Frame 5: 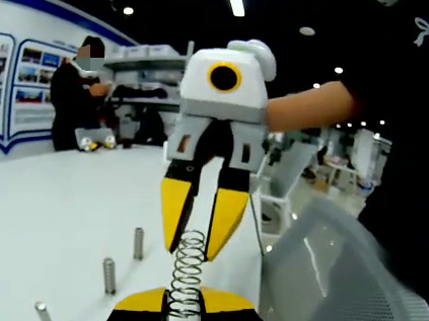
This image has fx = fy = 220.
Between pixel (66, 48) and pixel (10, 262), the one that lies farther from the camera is pixel (66, 48).
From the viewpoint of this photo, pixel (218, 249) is 4.6 inches away.
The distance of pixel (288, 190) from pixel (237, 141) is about 40.0 inches.
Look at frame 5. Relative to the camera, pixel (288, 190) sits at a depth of 43.5 inches.
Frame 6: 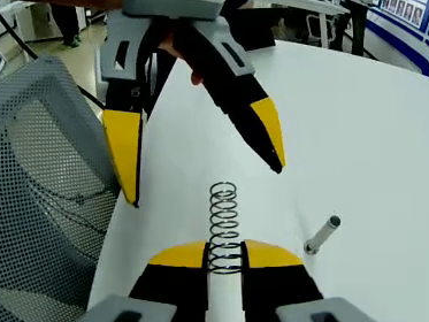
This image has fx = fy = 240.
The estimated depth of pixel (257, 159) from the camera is 12.3 inches.
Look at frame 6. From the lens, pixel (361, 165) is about 12.3 inches away.
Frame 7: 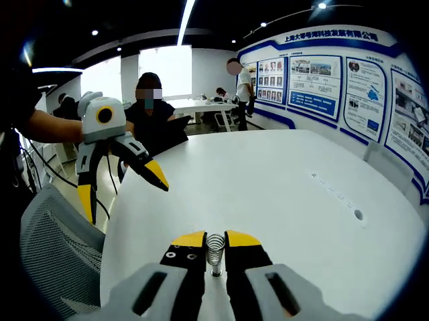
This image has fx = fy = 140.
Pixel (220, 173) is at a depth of 16.0 inches.
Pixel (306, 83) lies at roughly 70.4 inches from the camera.
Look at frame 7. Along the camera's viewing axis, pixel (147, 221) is 9.9 inches out.
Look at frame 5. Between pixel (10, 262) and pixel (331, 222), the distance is 20.4 inches.
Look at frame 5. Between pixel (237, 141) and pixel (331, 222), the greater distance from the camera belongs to pixel (331, 222).
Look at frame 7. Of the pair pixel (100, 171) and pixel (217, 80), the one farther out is pixel (217, 80).
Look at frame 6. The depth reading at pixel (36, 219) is 7.6 inches.
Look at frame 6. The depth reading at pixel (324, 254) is 8.7 inches.
